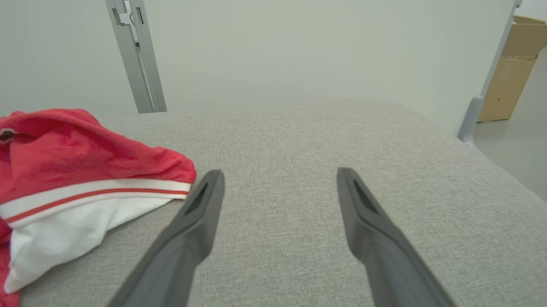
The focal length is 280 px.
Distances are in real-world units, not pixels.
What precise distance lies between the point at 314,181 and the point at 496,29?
0.874m

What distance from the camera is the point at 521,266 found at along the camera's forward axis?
22.6cm

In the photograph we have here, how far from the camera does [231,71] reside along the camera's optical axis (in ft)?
2.464

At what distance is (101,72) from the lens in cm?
69.7

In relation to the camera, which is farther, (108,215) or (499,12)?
(499,12)

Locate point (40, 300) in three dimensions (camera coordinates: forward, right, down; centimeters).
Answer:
(19.0, -16.4, 10.4)

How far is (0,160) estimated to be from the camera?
0.664ft

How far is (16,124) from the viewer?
0.638 ft

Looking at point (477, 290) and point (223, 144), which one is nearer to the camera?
point (477, 290)

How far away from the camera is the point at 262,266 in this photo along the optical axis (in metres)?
0.218

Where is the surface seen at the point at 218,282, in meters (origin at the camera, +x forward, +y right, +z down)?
(0.206, -0.040, 0.095)

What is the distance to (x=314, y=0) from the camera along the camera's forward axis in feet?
2.268

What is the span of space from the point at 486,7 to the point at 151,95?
945 millimetres

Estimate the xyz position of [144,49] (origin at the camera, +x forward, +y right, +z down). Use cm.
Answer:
(68.9, -31.8, -25.8)

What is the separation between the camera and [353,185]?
3.79 inches

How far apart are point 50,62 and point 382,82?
2.884 ft

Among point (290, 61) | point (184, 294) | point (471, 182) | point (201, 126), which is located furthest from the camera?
point (290, 61)

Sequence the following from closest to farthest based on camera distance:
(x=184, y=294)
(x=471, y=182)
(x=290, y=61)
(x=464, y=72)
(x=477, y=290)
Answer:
(x=184, y=294) < (x=477, y=290) < (x=471, y=182) < (x=290, y=61) < (x=464, y=72)

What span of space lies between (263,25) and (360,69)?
30.2 cm

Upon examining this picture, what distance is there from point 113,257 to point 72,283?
3.1 cm

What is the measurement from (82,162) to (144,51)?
57.6 cm

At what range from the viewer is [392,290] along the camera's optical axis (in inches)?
2.63
